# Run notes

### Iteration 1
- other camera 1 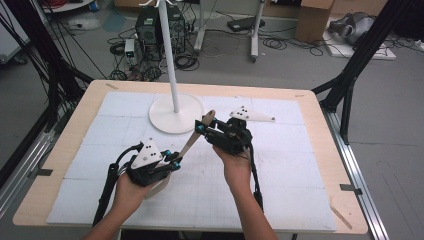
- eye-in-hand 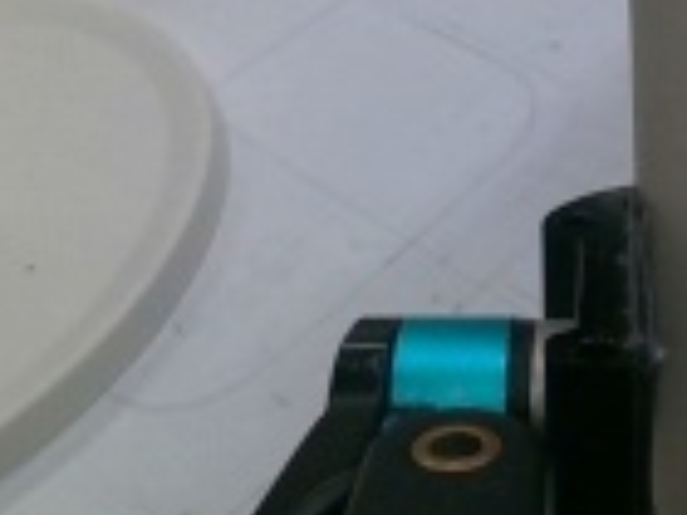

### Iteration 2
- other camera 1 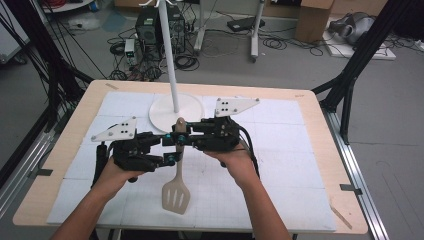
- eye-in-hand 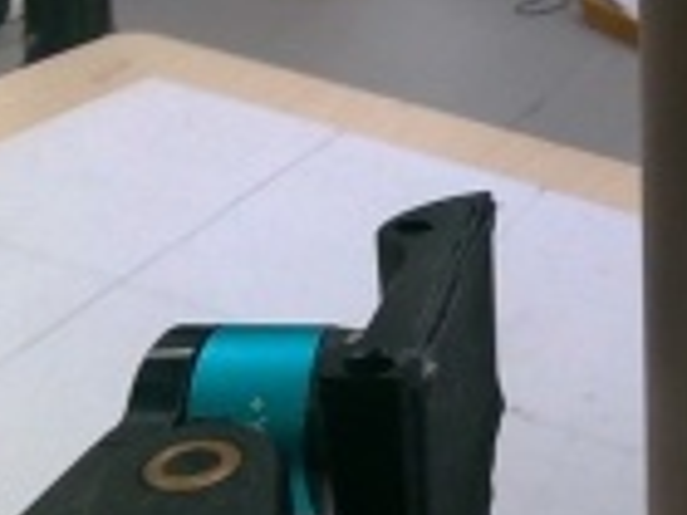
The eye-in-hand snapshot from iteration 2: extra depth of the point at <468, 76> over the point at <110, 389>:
200.9cm
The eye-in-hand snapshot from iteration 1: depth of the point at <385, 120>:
31.8cm
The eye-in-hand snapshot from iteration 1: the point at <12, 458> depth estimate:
26.7cm
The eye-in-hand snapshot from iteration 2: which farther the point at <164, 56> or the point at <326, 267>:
the point at <164, 56>
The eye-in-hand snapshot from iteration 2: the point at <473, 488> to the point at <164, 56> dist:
68.7cm
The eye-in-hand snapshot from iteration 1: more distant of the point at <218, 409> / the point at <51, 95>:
the point at <51, 95>
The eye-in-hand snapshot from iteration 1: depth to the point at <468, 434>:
6.8cm
